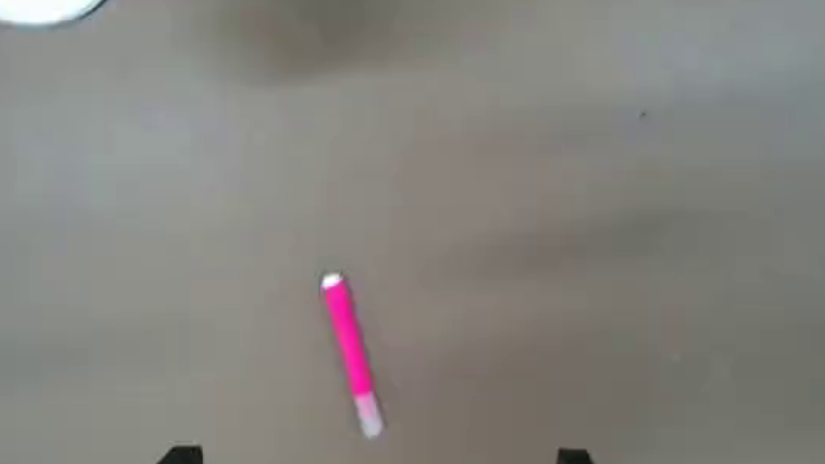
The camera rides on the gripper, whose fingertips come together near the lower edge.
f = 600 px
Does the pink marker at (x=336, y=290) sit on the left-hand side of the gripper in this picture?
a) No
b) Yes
b)
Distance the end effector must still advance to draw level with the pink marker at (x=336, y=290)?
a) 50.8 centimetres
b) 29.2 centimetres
b)
